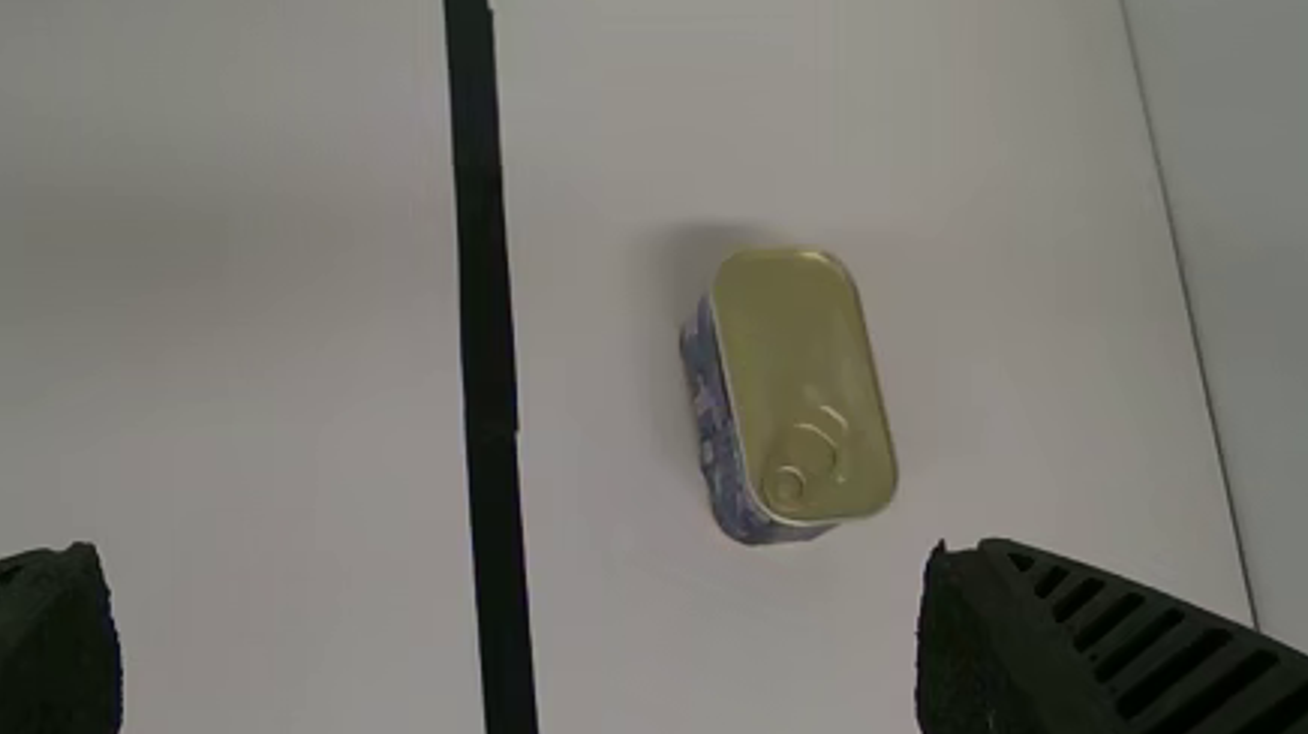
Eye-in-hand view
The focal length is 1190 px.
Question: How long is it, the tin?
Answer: 10.5 centimetres

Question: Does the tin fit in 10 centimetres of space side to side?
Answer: yep

